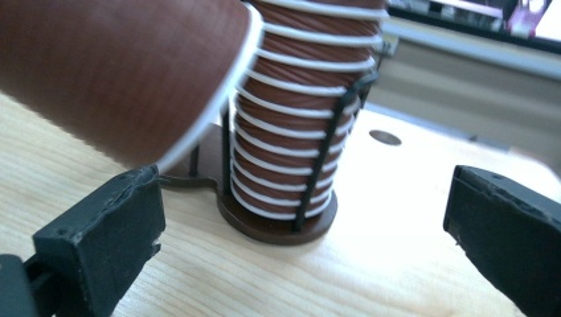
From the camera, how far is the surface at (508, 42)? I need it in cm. 93.1 centimeters
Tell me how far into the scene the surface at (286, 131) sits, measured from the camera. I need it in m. 0.176 meters
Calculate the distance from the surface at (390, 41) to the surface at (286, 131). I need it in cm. 141.0 centimeters
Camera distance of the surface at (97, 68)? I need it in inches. 3.2 inches
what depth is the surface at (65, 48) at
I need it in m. 0.079 meters
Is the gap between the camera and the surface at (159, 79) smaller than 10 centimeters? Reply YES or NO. YES
